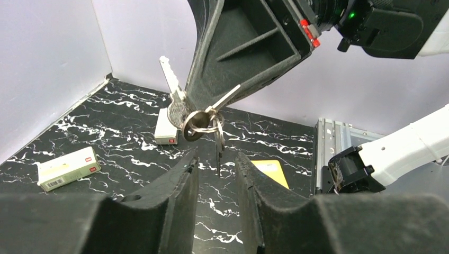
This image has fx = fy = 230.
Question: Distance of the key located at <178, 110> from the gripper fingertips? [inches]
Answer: 1.7 in

